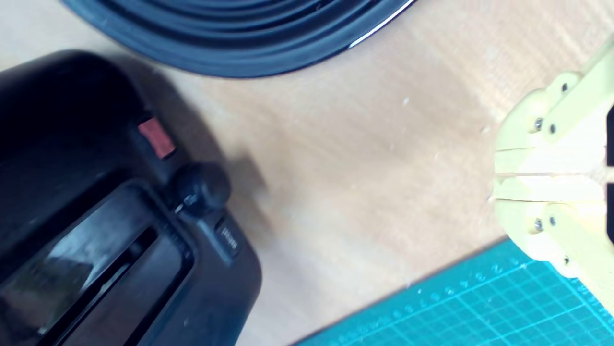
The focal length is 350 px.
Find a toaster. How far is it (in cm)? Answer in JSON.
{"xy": [72, 143], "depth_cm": 20.1}
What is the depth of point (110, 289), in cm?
19.5
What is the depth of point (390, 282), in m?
0.33
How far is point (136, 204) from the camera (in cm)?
22.2
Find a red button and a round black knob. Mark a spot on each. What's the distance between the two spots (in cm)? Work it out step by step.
Red button: at (156, 139), depth: about 24.3 cm
Round black knob: at (200, 188), depth: about 24.0 cm
Offset across the image: about 4.5 cm
Depth offset = 24.3 - 24.0 = 0.3 cm
Distance = sqrt(offset across the image^2 + depth offset^2) = sqrt(4.5^2 + 0.3^2) = 4.5 cm
